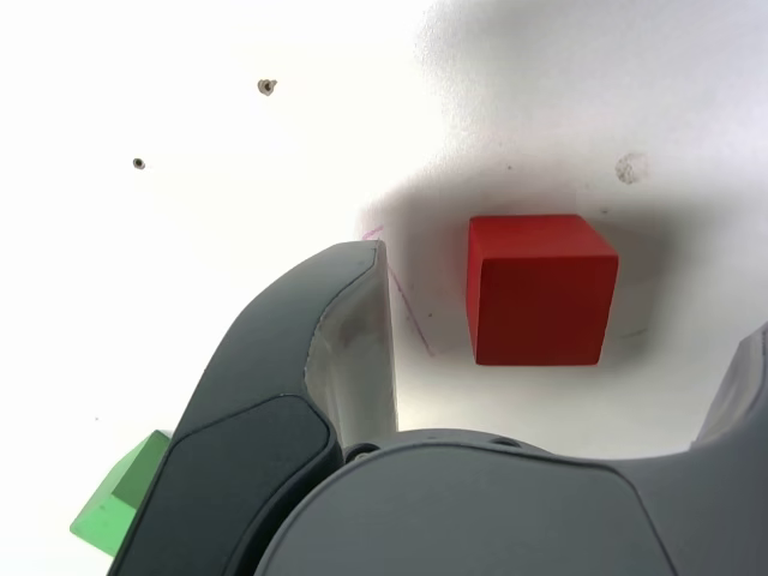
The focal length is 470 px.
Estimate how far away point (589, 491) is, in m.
0.054
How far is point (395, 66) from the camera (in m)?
0.152
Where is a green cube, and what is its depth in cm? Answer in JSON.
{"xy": [113, 510], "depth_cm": 20.5}
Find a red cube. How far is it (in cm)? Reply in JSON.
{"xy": [541, 288], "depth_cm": 14.2}
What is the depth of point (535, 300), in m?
0.144
